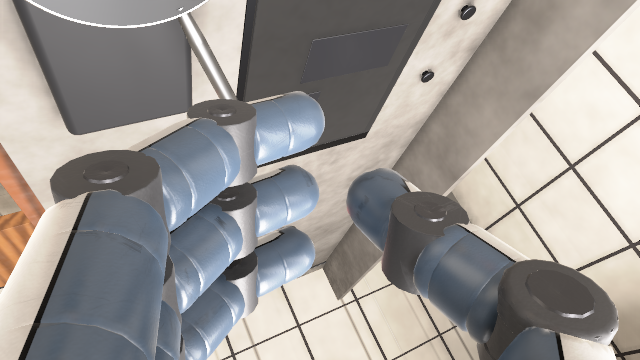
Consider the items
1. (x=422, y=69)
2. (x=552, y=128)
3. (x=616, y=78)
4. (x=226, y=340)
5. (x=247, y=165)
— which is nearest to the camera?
(x=247, y=165)

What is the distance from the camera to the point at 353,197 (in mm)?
127

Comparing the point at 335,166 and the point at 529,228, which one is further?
the point at 529,228

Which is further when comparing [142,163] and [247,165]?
[247,165]

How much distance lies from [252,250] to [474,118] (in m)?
1.186

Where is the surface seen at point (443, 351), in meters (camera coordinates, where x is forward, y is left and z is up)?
(3.005, -0.832, -1.155)

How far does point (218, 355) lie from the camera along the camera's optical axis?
267.4 centimetres

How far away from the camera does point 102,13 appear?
453 mm

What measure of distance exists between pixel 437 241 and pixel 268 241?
5.5cm

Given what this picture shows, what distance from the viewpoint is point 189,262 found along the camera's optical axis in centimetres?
9.6

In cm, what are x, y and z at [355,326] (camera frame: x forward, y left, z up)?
(295.1, -23.5, -96.9)

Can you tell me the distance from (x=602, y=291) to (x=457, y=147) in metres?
1.262

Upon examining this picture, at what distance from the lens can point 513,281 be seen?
0.296ft

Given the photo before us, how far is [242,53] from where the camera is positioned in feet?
2.536

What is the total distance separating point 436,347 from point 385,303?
1.441ft

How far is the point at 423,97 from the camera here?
48.94 inches

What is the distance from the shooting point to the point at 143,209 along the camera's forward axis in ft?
0.235

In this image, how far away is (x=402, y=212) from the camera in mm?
111

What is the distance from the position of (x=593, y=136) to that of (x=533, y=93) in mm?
1294

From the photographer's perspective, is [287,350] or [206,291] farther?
[287,350]

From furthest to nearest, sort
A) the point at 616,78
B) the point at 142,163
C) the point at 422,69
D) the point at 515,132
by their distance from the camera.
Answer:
the point at 515,132 > the point at 616,78 > the point at 422,69 > the point at 142,163

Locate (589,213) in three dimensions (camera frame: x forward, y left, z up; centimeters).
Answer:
(218.8, -132.1, -16.4)

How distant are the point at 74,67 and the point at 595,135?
216.3cm
